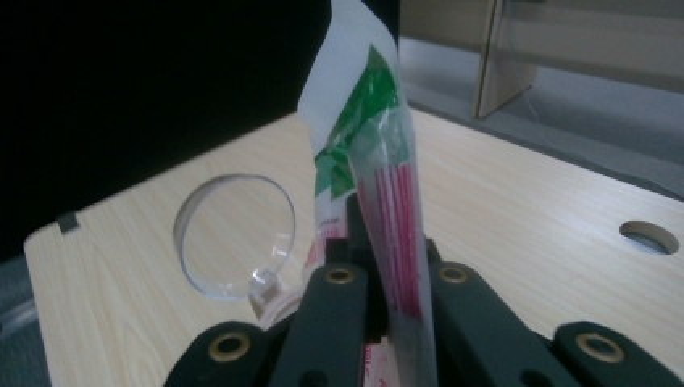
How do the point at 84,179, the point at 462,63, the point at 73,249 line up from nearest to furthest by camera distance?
the point at 73,249 < the point at 84,179 < the point at 462,63

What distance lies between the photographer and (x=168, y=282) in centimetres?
37.3

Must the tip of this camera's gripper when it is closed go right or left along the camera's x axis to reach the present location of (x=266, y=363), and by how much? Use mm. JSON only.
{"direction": "left", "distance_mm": 21}

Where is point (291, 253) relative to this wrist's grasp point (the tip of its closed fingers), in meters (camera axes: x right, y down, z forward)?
(-0.063, 0.057, 0.272)

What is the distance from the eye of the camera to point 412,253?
7.1 cm

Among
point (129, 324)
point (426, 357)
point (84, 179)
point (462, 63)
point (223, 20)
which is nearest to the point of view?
point (426, 357)

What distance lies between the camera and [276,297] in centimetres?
24.0

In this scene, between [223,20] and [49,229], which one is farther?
[223,20]

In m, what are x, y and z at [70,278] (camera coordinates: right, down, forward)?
(-0.306, 0.095, 0.393)

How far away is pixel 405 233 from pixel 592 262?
0.359 meters

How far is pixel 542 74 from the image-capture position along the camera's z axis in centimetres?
188.9

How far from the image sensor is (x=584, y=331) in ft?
0.197

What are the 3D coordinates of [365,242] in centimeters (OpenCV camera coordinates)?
(0.6, 1.2, 8.5)

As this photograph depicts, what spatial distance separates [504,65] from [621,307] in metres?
1.486

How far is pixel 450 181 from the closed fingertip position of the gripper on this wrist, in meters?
0.364

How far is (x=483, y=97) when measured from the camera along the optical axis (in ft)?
5.126

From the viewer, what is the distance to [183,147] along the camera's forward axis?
751mm

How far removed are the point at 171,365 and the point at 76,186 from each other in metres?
0.501

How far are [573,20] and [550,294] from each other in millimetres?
1244

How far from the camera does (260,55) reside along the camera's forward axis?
0.818 m

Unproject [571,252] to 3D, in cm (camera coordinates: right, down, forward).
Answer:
(23.3, 5.8, 35.0)

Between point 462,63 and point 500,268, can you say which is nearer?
point 500,268

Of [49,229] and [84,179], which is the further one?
[84,179]

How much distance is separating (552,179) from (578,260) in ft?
0.417

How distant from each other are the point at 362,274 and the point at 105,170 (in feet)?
2.430

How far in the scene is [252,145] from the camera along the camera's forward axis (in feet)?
1.857

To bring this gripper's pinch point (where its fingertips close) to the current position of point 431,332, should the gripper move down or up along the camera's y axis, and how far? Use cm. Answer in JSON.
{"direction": "down", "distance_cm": 1.8}
